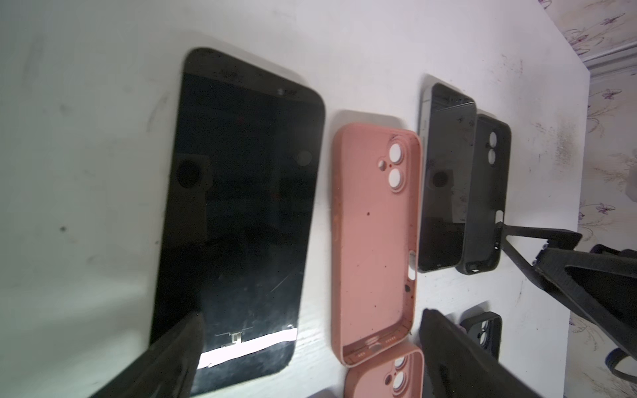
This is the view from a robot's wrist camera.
Prompt: Approach-axis distance from fingertips to the salmon-pink silicone phone case at x=375, y=379, please. Use millimeters. No need to be exact. Spell it out.
Response: Thirty-three millimetres.

Prompt: Distance and direction, both horizontal and vertical, from the gripper's aim to the salmon-pink silicone phone case at x=375, y=379? Use millimeters. No need to be exact. Spell it out.
Response: Forty-eight millimetres to the right, one hundred seven millimetres down.

